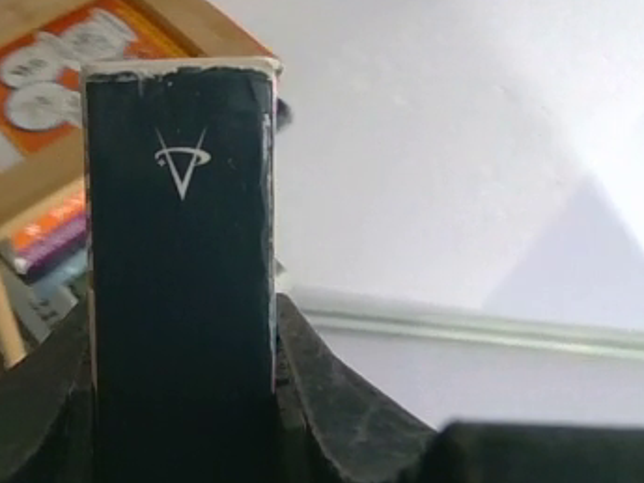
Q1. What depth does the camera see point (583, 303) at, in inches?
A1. 42 inches.

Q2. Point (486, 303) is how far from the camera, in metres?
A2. The depth is 1.06 metres.

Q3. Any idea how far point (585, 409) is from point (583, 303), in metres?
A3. It's about 0.14 metres.

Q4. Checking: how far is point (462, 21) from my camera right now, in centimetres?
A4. It's roughly 64 centimetres from the lens.

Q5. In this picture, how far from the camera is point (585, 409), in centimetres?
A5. Close to 109 centimetres.

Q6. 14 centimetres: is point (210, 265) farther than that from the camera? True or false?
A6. false

